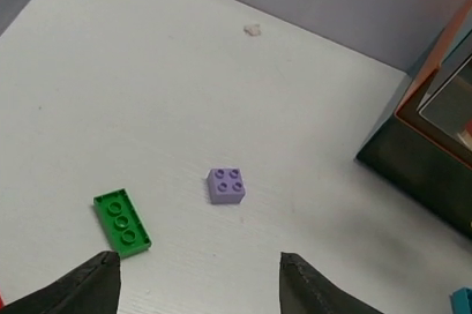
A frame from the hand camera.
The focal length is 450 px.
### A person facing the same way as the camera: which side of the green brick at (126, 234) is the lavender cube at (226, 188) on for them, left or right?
right

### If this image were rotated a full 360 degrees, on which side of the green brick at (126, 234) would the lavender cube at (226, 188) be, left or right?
right

